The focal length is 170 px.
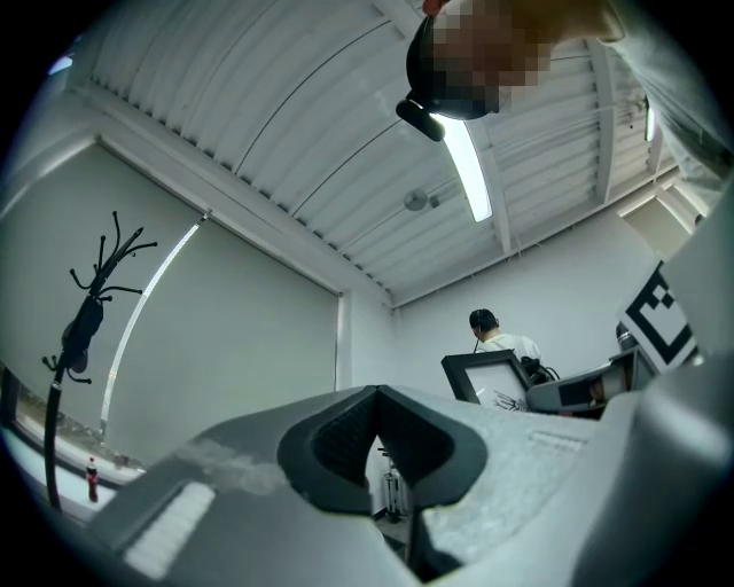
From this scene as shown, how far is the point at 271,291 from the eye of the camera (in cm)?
149.0

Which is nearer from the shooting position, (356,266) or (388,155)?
(388,155)

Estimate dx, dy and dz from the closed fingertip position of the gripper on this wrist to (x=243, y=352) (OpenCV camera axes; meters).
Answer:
(-0.954, 0.364, 0.980)

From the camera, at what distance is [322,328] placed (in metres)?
1.822

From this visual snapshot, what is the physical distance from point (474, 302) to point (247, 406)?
265.4 centimetres

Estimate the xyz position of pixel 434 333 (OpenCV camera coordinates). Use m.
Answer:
(0.888, 0.506, 2.299)

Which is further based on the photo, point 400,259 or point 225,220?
point 400,259

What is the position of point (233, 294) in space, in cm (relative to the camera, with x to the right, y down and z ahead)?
(-110.9, -2.3, 118.7)

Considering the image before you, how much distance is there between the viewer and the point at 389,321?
2641mm

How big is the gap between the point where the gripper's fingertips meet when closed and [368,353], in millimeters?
1918

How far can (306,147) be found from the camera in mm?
1133

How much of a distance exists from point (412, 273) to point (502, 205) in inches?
56.66

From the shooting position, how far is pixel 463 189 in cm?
115.8

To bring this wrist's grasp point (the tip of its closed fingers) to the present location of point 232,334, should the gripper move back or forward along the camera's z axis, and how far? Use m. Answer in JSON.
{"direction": "forward", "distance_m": 0.960}

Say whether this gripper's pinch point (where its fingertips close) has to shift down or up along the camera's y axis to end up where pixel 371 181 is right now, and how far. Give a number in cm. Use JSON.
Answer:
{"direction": "up", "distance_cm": 112.2}

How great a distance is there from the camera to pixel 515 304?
5.826 feet

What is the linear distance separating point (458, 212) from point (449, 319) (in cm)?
137.3

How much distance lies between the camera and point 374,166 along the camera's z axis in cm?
131.6

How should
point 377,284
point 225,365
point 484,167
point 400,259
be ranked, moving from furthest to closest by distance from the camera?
point 377,284 → point 400,259 → point 484,167 → point 225,365

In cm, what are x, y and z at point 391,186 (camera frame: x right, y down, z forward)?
(20.2, -104.9, 146.4)

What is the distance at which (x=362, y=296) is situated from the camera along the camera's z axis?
2.330 m

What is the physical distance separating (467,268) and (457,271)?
0.147 m

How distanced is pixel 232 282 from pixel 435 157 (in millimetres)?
2053

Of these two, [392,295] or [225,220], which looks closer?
[225,220]

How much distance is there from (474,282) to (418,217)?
1.265m

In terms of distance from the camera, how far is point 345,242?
199.3 cm

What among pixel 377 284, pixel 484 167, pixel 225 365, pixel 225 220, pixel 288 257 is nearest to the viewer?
pixel 225 365
